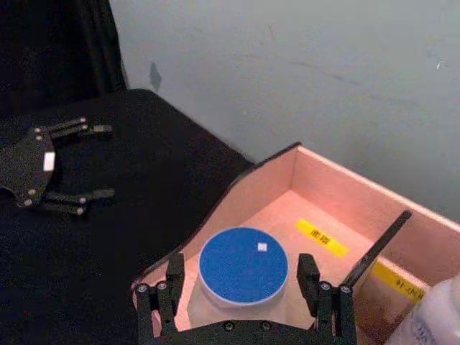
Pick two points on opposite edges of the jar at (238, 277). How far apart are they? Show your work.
True span ≈ 4.4 cm
Edges: (197, 277), (287, 277)
Apparent span = 287 - 197 = 90 px
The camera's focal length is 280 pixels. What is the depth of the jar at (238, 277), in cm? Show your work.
Distance from the camera = focal length · true span / apparent span = 280 · 4.4 / 90 = 13.7 cm
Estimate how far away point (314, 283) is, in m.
0.143
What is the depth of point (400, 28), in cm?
23.7
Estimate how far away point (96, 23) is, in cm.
75.5
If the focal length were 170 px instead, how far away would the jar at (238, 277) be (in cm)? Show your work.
Distance from the camera = focal length · true span / apparent span = 170 · 4.4 / 90 = 8.3 cm
